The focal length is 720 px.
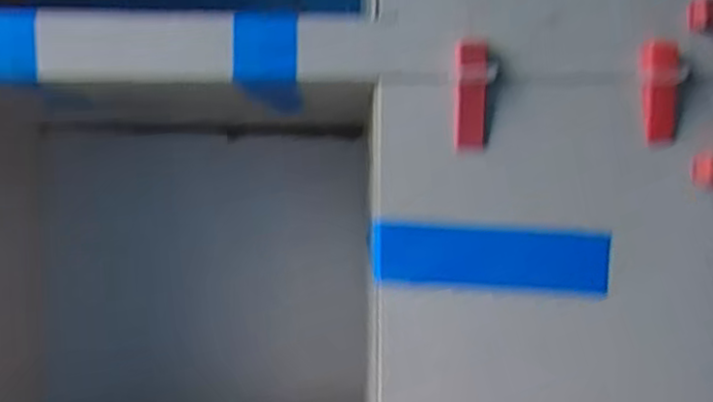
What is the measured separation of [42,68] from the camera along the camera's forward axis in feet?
1.610

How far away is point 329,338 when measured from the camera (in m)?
0.820

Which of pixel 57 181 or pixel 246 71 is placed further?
pixel 57 181

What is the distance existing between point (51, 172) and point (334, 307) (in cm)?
35.7

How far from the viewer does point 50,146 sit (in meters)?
0.818

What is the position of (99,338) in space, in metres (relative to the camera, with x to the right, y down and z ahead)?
(-0.292, 0.157, 0.820)

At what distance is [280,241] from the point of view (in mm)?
846

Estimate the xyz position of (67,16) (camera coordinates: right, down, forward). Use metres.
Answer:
(-0.200, -0.127, 0.498)

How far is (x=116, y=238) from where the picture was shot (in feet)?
2.759

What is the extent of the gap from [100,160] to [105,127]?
4.0 cm

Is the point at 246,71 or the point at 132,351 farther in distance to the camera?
the point at 132,351

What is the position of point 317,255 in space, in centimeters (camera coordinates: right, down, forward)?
(-4.5, 6.3, 83.3)

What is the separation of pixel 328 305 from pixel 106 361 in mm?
259

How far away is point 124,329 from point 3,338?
157mm

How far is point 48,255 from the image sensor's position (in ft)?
2.681

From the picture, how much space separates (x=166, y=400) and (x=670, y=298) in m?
0.553

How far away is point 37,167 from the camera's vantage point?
81.4 cm

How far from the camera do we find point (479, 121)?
1.590 ft

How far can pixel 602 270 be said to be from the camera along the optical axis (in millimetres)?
495

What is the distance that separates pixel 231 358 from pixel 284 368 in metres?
0.063

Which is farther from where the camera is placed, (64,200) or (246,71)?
(64,200)
